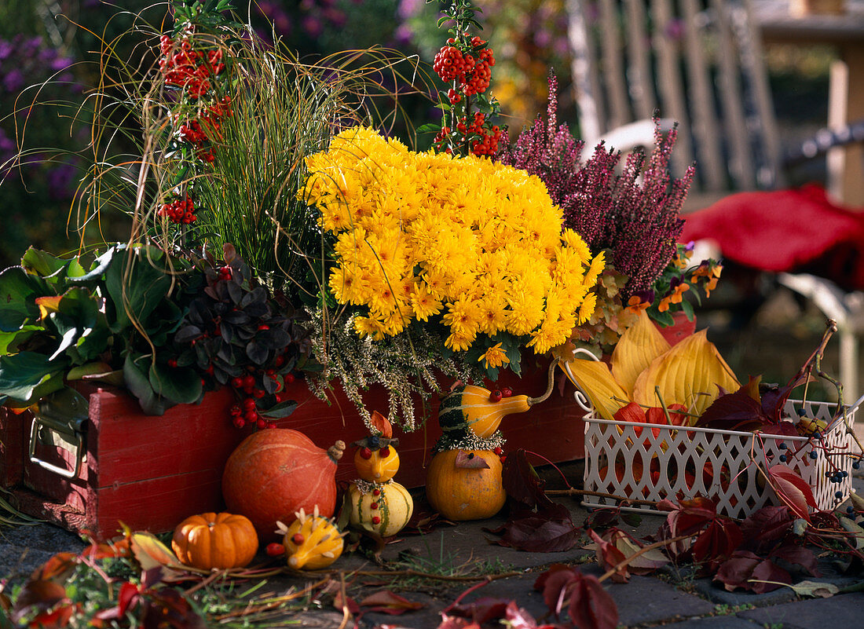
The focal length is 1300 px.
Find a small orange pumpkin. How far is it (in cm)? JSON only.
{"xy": [215, 541], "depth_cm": 140.5}
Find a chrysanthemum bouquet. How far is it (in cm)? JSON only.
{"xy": [448, 251], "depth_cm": 157.7}
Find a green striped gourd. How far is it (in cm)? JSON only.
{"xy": [379, 507], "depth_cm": 152.7}
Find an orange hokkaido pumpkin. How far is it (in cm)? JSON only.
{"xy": [280, 478], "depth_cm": 148.3}
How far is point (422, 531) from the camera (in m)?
1.591
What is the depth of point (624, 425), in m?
1.646
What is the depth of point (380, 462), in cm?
152.4
